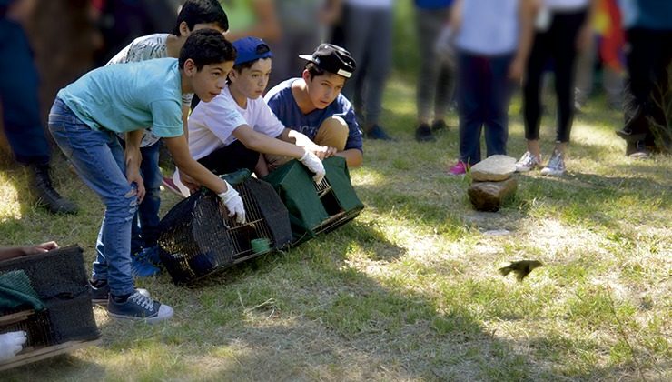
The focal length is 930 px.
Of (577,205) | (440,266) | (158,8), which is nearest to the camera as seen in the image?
(440,266)

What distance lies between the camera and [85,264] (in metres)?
4.28

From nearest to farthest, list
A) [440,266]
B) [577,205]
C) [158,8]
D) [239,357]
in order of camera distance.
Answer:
[239,357] → [440,266] → [577,205] → [158,8]

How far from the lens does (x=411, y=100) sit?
8797 mm

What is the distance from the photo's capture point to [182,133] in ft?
11.6

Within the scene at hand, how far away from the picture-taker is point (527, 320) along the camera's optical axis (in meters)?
3.70

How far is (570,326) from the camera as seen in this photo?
3.62 meters

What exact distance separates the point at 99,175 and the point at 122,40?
9.35 ft

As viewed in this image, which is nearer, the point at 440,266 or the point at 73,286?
the point at 73,286

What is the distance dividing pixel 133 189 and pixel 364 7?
11.9 ft

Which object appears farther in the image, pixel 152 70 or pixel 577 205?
pixel 577 205

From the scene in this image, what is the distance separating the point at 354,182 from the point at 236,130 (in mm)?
1540

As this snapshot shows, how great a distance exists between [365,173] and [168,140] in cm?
251

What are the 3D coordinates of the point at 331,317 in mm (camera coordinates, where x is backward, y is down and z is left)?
(-3688, 503, 16)

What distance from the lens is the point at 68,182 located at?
5.51m

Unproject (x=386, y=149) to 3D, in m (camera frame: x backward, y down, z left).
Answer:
(-6.66, -0.30, -0.36)

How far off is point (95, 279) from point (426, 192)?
2253mm

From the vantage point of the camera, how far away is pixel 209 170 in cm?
409

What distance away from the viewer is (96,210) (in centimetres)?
503

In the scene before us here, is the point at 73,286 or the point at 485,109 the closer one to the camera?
the point at 73,286

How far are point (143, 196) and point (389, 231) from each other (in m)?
1.30

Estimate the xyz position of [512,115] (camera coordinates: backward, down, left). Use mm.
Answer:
(-8398, -685, -1596)

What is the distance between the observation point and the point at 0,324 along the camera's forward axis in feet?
10.3
